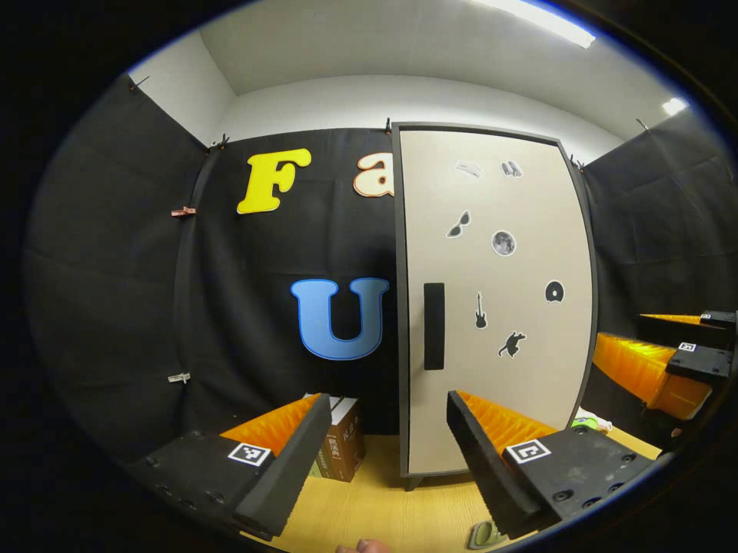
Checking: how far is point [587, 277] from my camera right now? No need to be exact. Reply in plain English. Looks like 12 inches.
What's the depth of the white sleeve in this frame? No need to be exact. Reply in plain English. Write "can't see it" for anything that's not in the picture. can't see it
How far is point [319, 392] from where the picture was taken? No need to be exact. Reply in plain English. Looks like 30 inches.
